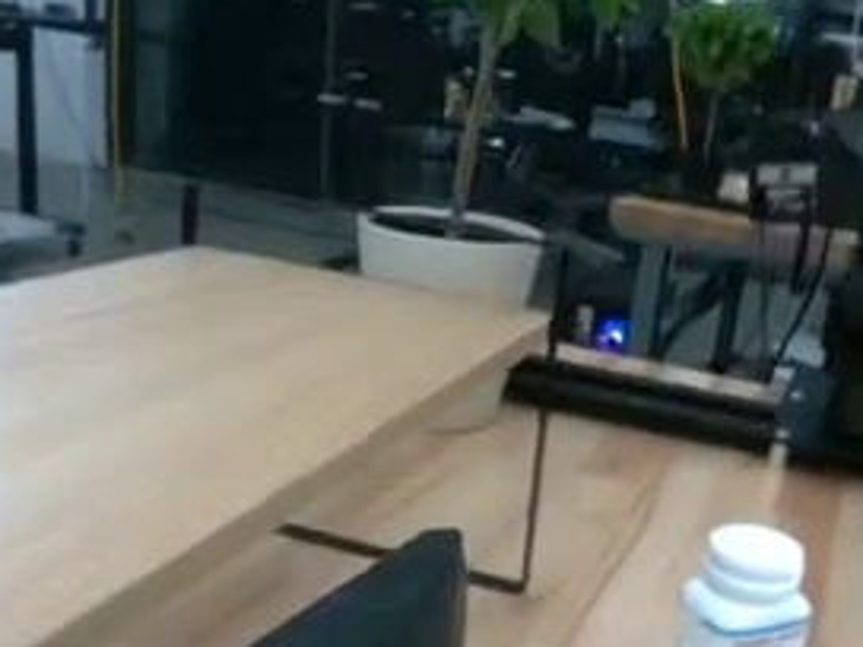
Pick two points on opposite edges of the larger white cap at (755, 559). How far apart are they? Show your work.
Actual size ≈ 3.8 cm
Edges: (710, 553), (801, 566)
Size in the image = √((801 - 710)² + (566 - 553)²) = 92 px
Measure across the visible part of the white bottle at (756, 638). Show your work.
Actual size ≈ 5.1 cm
Edges: (684, 627), (803, 646)
Size in the image = √((803 - 684)² + (646 - 627)²) = 121 px
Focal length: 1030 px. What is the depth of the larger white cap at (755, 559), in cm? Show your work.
Depth = focal length · actual size / size in the image = 1030 · 3.8 / 92 = 42.5 cm
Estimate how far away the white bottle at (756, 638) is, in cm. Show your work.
Depth = focal length · actual size / size in the image = 1030 · 5.1 / 121 = 43.4 cm
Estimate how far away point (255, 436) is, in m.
0.301
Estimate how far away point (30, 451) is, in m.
0.268
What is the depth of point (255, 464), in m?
0.281
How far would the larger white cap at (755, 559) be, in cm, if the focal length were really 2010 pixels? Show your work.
Depth = focal length · actual size / size in the image = 2010 · 3.8 / 92 = 83.0 cm
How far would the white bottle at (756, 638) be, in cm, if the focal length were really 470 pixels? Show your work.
Depth = focal length · actual size / size in the image = 470 · 5.1 / 121 = 19.8 cm
